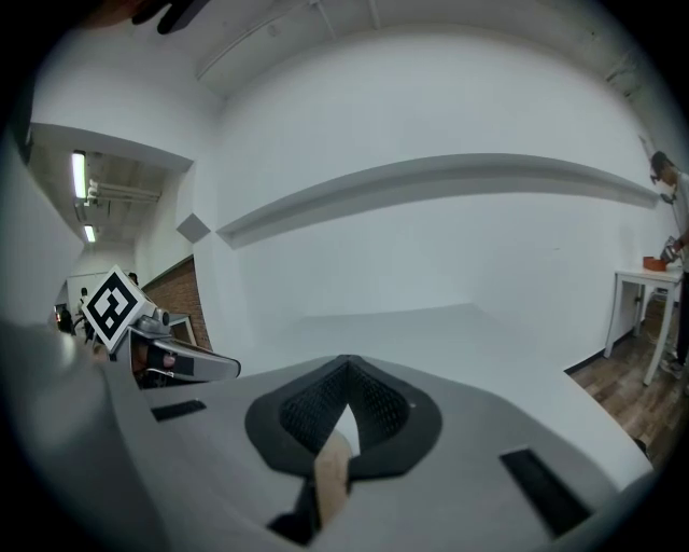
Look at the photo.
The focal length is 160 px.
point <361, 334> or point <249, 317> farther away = point <249, 317>
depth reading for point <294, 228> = 109.8 cm
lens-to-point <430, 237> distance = 84.0 cm
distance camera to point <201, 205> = 104.9 cm
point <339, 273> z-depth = 102.5 cm
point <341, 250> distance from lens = 100.6 cm
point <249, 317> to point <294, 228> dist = 92.0 cm
